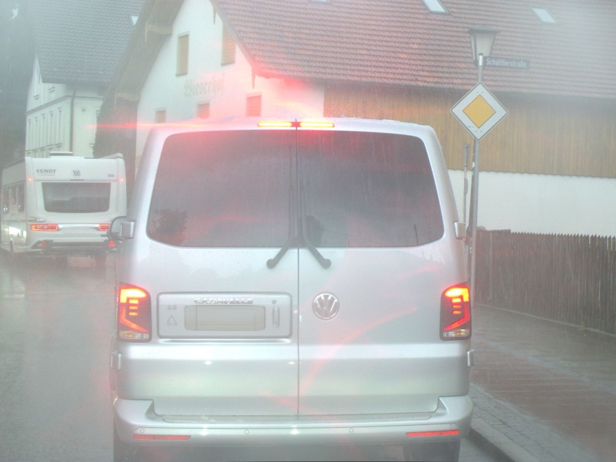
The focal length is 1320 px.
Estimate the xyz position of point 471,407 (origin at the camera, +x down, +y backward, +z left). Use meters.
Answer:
(0.83, -6.28, -0.78)

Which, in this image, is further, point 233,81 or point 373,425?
point 233,81

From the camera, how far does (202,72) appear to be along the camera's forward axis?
4126 cm

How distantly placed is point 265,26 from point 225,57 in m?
3.71

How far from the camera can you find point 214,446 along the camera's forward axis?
245 inches

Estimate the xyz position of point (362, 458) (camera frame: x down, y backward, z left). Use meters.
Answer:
(1.08, -6.29, -0.26)

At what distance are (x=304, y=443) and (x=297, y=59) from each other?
29106 millimetres

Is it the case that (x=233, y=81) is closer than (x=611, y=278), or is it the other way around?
(x=611, y=278)

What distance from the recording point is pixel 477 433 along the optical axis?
6.29m

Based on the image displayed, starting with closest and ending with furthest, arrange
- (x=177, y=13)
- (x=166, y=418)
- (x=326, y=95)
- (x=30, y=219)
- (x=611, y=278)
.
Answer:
1. (x=166, y=418)
2. (x=611, y=278)
3. (x=30, y=219)
4. (x=326, y=95)
5. (x=177, y=13)

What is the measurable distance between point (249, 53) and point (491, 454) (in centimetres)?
3221

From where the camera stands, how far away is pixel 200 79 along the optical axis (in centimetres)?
4140

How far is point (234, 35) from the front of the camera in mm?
38987

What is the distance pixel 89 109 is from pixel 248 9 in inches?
960

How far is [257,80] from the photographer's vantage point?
37.3 metres

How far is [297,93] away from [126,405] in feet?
95.2

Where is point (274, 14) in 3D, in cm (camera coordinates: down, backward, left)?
(-603, -3691, 93)

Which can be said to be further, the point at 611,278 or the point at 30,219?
the point at 30,219

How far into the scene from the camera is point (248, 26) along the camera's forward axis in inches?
1415

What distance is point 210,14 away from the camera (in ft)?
134

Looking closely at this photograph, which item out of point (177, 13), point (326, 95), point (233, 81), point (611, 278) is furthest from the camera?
point (177, 13)

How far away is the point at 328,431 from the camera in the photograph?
627 cm

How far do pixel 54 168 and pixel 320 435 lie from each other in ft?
79.8
